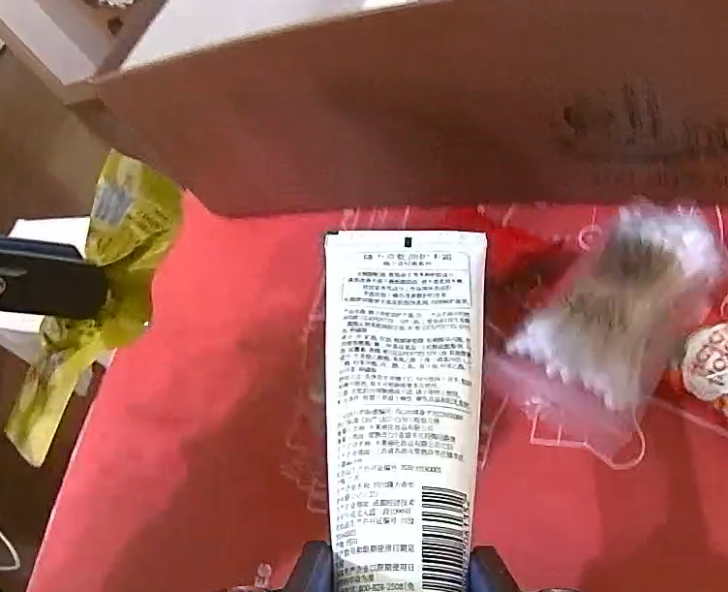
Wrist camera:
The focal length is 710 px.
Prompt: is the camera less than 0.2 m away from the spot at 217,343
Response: No

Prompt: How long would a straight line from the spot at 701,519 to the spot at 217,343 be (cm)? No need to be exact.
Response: Somewhere around 25 cm.

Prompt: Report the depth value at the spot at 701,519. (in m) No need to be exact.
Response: Somewhere near 0.22 m.

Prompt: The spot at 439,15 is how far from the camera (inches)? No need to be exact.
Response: That's 9 in.

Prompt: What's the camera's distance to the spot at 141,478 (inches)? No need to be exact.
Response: The depth is 13 in.

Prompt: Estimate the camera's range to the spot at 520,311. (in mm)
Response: The depth is 294 mm.

